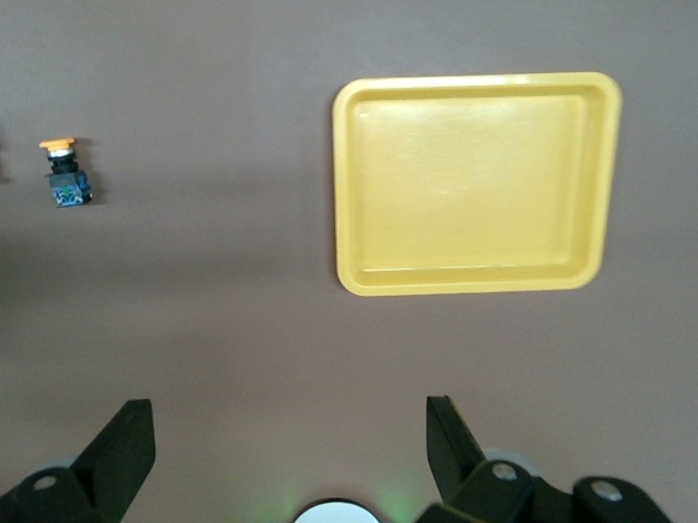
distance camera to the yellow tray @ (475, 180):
22.8 in
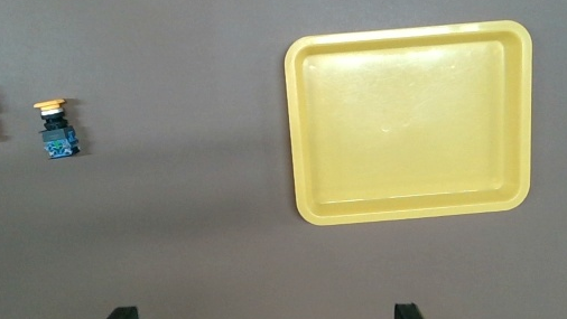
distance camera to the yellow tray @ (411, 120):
24.3 in
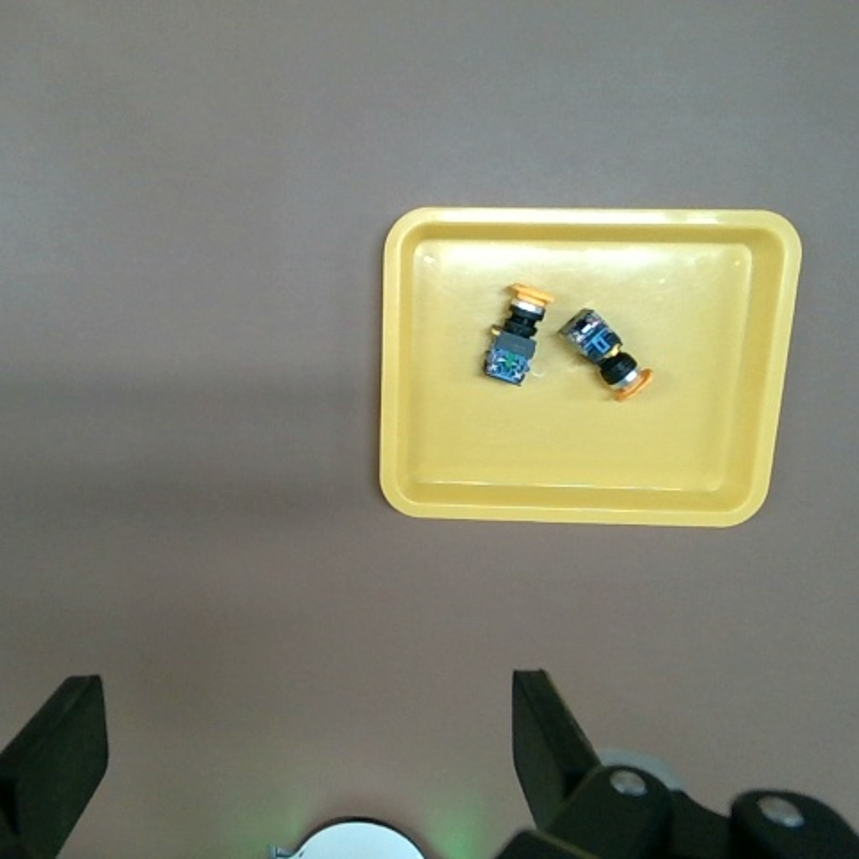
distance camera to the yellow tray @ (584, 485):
24.5 in
